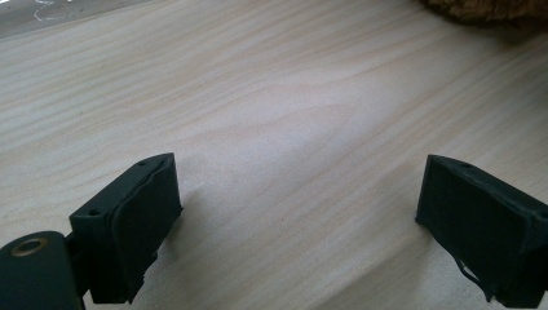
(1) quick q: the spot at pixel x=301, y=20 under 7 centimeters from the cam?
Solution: No.
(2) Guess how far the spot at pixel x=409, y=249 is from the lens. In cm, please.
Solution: 9.4 centimeters.
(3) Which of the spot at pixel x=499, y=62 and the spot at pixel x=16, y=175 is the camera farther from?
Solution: The spot at pixel x=499, y=62.
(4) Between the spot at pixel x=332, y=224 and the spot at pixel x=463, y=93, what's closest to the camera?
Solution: The spot at pixel x=332, y=224.
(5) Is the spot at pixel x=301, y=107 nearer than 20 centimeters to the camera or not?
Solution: Yes.
